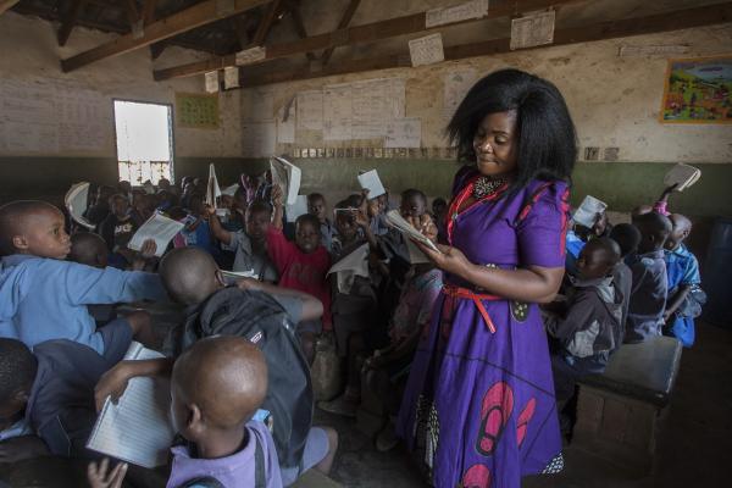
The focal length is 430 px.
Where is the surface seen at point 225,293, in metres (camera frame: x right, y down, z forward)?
(-0.40, 0.14, 1.22)

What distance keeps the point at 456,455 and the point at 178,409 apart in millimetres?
851

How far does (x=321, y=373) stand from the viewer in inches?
102

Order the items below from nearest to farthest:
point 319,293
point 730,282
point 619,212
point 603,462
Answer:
point 603,462 < point 319,293 < point 730,282 < point 619,212

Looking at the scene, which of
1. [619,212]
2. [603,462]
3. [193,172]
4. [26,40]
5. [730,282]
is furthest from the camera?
[193,172]

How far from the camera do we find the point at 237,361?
88cm

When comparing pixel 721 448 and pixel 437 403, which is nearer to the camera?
pixel 437 403

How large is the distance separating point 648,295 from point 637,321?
0.57 feet

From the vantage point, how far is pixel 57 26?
6.79m

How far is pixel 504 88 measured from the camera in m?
1.15

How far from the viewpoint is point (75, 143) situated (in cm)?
701

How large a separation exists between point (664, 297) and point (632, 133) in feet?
10.4

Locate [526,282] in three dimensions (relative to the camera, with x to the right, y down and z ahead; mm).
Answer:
(429, 103, 1159)

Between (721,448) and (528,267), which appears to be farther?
(721,448)

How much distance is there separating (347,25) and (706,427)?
275 inches

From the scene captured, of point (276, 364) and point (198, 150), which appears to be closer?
point (276, 364)

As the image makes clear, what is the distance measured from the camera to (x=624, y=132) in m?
4.97

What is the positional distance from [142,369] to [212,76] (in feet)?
21.2

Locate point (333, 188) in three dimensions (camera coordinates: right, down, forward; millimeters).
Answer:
(-594, -1020, 7973)

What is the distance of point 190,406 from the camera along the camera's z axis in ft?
2.84

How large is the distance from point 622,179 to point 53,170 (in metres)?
8.05

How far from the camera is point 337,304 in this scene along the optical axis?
8.32ft

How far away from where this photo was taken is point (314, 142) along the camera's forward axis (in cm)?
824
